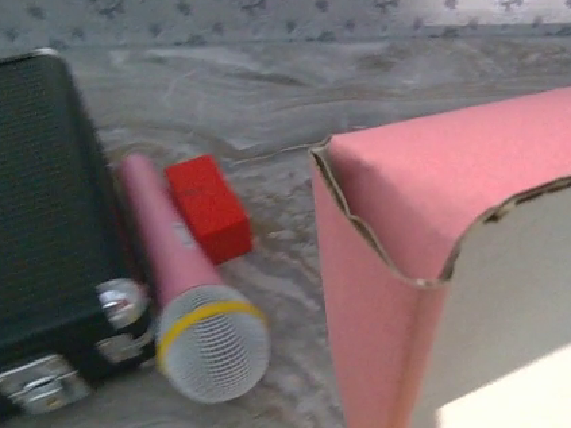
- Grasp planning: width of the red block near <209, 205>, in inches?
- roughly 1.3 inches
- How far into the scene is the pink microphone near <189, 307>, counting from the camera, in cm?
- roughly 24.1 centimetres
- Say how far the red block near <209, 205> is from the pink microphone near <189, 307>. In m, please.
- roughly 0.081 metres
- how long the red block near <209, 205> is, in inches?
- roughly 2.6 inches
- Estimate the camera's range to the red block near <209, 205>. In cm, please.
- roughly 30.1 centimetres
